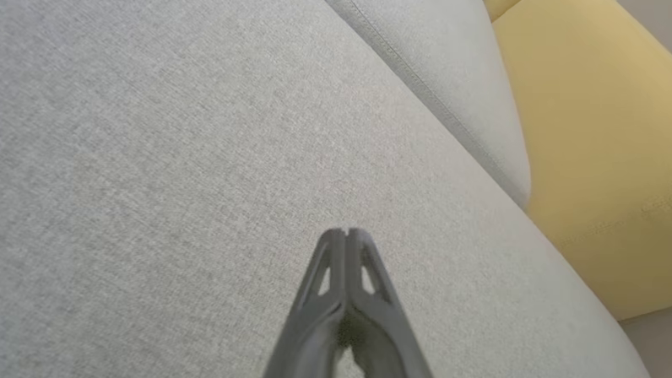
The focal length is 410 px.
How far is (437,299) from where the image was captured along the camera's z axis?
26.9 centimetres

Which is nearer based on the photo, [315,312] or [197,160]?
[315,312]

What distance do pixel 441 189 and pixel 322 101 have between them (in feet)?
0.43

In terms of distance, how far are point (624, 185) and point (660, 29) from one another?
0.99 meters

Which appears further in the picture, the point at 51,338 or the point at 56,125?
the point at 56,125

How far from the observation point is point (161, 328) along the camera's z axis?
151 millimetres

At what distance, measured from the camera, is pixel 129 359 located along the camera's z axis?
140 millimetres

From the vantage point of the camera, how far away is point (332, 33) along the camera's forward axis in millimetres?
369

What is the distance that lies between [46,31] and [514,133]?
785 millimetres

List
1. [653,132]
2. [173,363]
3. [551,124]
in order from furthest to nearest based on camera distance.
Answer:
[551,124] > [653,132] > [173,363]

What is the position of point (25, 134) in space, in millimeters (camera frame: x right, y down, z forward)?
(-112, -20, 148)

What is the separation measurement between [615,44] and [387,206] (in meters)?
1.01

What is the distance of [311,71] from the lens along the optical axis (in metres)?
0.30

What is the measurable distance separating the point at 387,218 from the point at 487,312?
0.376 ft

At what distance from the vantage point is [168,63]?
0.21 m

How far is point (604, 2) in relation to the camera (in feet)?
3.87

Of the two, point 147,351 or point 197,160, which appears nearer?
point 147,351

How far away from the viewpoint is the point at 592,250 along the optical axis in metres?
0.72

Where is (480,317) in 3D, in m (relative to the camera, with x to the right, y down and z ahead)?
(0.106, 0.094, 0.295)

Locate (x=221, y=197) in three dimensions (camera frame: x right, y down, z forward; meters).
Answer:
(-0.053, 0.004, 0.192)

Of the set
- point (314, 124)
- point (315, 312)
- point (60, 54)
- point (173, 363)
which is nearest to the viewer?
point (315, 312)

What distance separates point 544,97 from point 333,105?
0.91 meters

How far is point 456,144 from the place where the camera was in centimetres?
47.0
